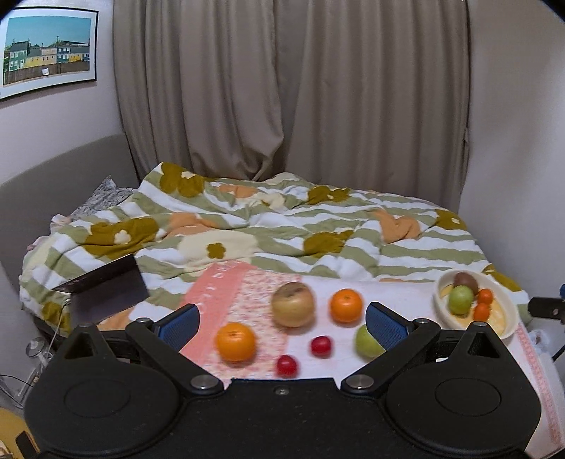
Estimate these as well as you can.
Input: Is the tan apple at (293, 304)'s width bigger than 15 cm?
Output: No.
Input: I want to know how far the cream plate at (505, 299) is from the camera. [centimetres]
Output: 39.2 cm.
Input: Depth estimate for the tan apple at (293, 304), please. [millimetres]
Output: 378 mm.
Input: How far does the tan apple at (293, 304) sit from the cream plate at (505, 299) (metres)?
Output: 0.446 m.
